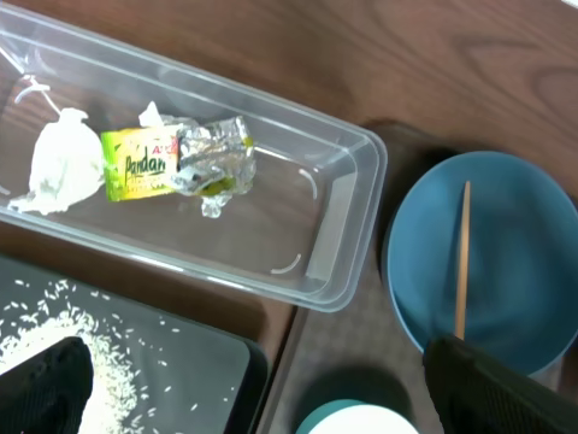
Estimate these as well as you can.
Test item: indicate whether the brown tray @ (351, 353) is located left or right of the gripper.
=> To reach the brown tray, the hand has to go right.
The white tissue @ (66, 163) sits on which side of the fingers, left or right?
=> The side of the gripper that the white tissue @ (66, 163) is on is the left.
How far should you strafe to line up with the blue plate @ (530, 283)? (in centimetres)
=> The left-right offset of the blue plate @ (530, 283) with respect to the end effector is 27.2 centimeters to the right.
